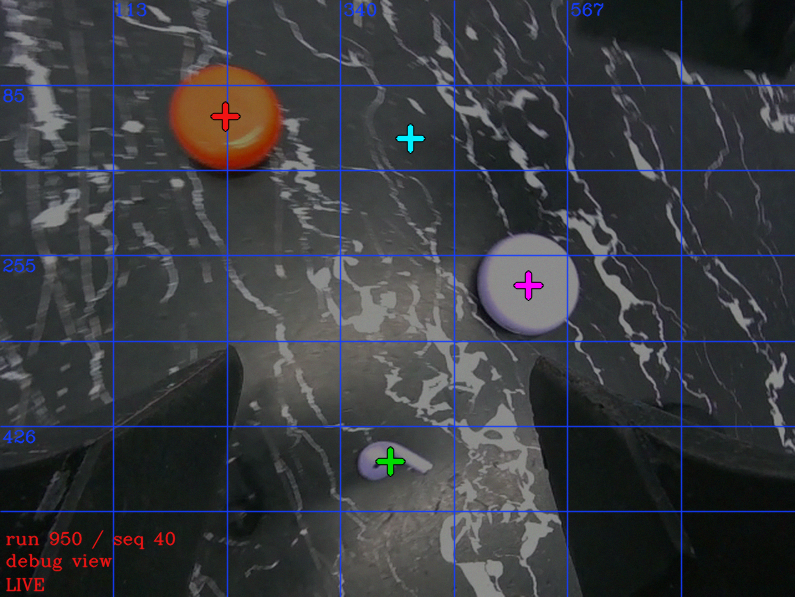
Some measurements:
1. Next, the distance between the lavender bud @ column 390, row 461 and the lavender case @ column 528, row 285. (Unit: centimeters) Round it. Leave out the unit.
10
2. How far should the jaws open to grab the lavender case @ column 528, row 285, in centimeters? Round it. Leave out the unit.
5
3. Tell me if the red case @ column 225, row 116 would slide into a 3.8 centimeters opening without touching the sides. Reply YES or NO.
NO
